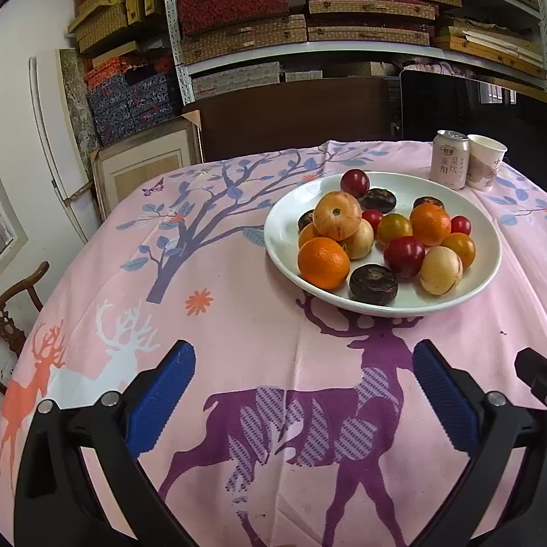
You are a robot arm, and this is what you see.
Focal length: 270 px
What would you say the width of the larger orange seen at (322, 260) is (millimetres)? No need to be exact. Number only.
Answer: 44
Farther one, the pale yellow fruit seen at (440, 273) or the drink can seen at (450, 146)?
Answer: drink can
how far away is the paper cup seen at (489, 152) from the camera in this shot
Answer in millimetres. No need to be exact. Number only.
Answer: 316
